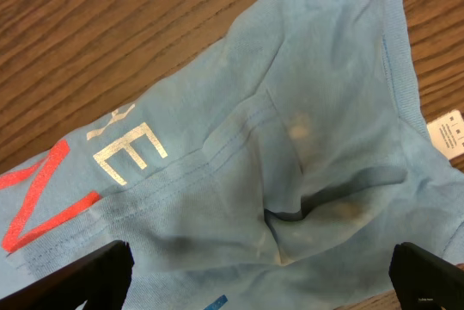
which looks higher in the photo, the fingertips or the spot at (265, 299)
the fingertips
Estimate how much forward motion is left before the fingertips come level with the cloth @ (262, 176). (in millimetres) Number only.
65
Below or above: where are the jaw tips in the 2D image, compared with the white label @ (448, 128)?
below
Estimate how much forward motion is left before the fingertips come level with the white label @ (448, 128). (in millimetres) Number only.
90
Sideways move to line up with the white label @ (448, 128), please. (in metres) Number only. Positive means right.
+0.114
